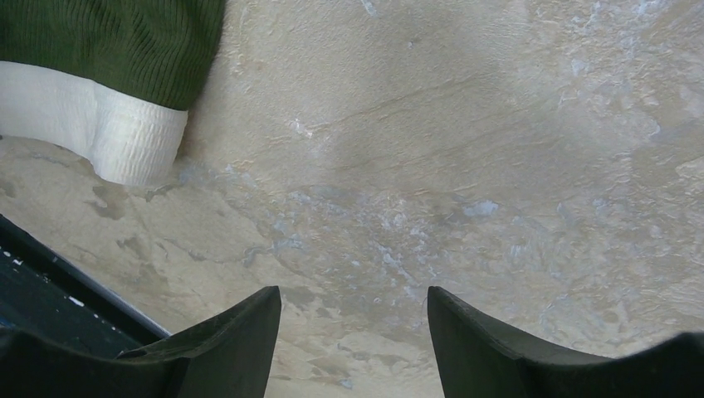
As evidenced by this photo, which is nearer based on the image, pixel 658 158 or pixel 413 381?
pixel 658 158

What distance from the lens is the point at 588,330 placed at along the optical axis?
0.628ft

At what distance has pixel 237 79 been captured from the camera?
0.16 meters

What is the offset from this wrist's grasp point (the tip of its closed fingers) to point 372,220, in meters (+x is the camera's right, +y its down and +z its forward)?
(0.009, -0.027, 0.037)

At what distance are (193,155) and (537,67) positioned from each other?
0.535ft

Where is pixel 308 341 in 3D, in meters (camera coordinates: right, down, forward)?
(-0.032, 0.087, 0.227)

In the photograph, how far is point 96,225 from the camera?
213 mm

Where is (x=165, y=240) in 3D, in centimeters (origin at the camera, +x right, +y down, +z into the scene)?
(-11.3, 2.2, 21.0)

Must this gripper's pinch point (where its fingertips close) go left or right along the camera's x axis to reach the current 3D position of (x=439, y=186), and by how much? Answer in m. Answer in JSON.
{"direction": "right", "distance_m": 0.040}

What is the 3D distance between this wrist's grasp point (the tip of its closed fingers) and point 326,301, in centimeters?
7.0

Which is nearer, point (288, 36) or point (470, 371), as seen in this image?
point (470, 371)

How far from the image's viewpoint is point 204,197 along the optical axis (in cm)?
19.3

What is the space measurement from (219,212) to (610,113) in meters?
0.19

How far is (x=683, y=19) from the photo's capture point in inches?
5.06

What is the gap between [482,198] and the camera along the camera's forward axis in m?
0.17

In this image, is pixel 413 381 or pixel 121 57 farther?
pixel 413 381

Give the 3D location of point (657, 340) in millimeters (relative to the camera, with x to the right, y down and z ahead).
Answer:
(158, 72, 188)

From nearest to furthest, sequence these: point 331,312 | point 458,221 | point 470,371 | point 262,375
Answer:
point 470,371 < point 262,375 < point 458,221 < point 331,312

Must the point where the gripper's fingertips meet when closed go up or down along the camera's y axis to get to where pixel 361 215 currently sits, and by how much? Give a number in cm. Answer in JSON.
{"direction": "up", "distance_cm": 3.0}

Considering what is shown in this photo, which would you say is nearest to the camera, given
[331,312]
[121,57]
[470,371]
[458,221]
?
[470,371]

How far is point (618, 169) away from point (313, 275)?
0.16 metres

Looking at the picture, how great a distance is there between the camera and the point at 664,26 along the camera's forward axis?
5.12 inches

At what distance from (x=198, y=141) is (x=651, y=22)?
196mm

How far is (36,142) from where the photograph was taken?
194 millimetres

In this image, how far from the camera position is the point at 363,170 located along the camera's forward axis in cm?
17.2

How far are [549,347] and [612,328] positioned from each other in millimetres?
147

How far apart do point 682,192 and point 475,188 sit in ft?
0.28
